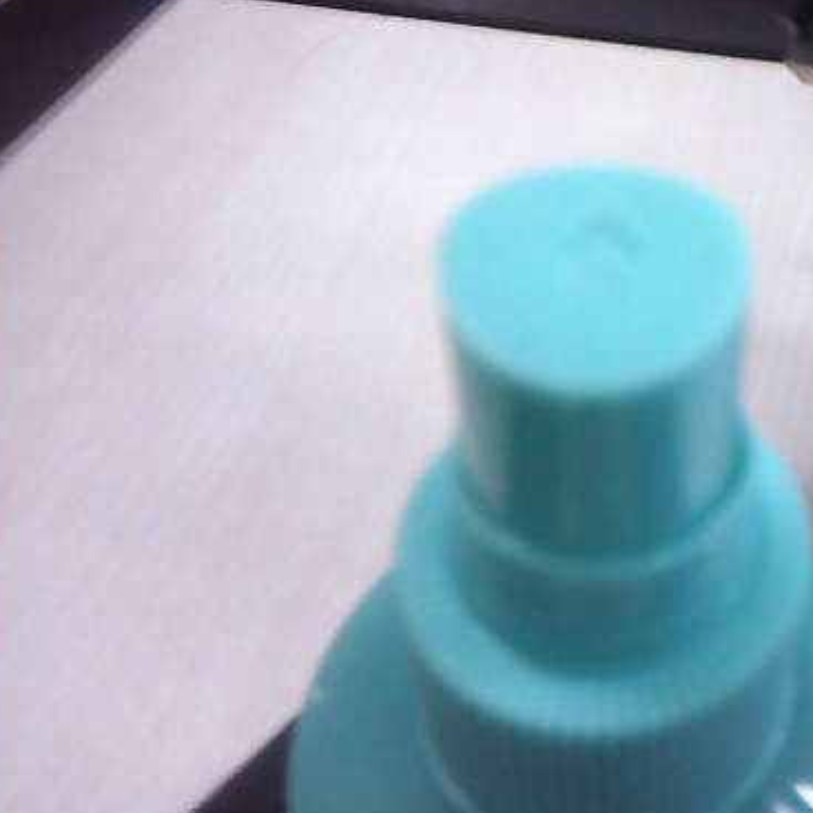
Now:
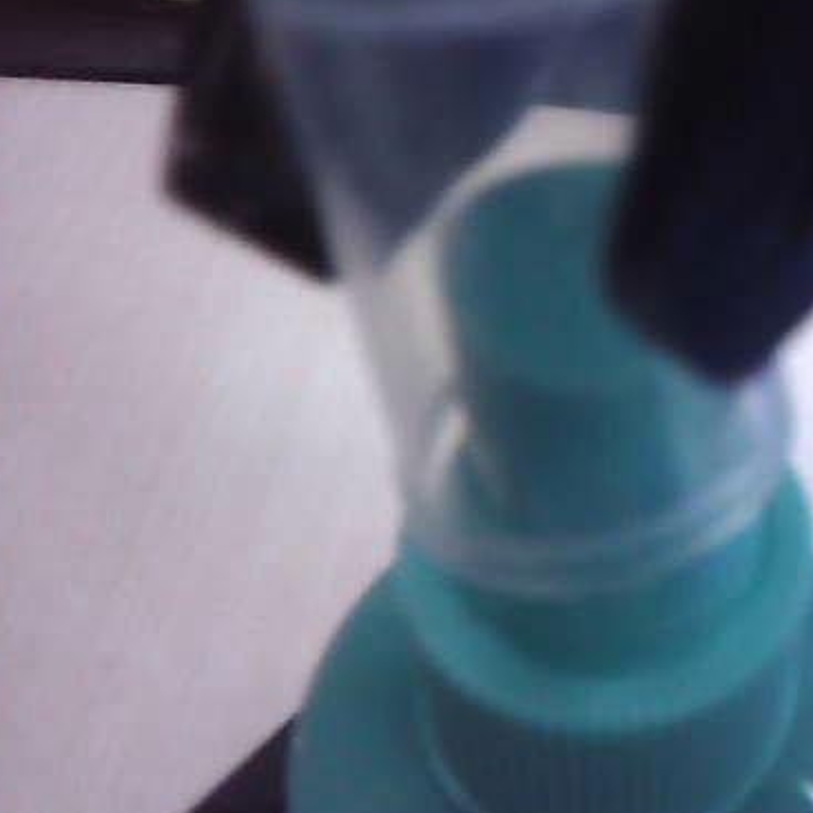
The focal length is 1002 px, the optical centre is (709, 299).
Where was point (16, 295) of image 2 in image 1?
[377, 194]
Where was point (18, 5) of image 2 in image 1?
out of view
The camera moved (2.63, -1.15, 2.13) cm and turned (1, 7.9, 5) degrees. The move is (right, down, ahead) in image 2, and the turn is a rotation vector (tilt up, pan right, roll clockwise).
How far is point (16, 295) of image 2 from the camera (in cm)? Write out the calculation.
Match in image 1: (377, 194)
Lens distortion: small
Corrected for the turn = (377, 194) rotated by (-1, -7.9, -5) degrees = (208, 243)
Parallax in x = 208 − 16 = 192 px
Pixels from centre = 208 − 709 = -501 px
Depth = (focal length × move right − pixels from centre × move ahead) / parallax = (1002 × 2.63 − (-501) × 2.13) / 192 = (2635.26 − (-1067.13)) / 192 = 3702.39 / 192 = 19.3 cm
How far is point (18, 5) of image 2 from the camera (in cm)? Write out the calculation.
Match in image 1: out of view, so can't triangulate
Estimated depth ≈ 27.4 cm
